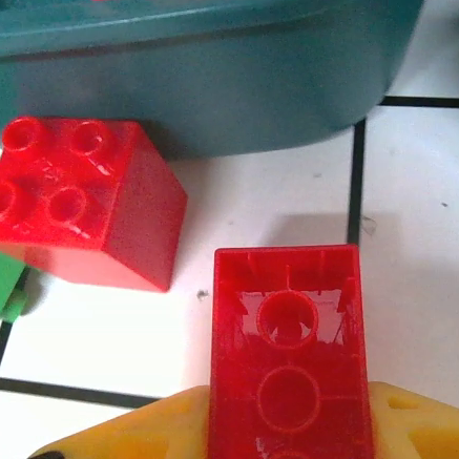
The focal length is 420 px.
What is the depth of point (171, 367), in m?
0.11
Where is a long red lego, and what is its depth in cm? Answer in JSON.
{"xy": [292, 435], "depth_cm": 7.9}
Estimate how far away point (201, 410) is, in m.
0.08
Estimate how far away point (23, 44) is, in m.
0.07
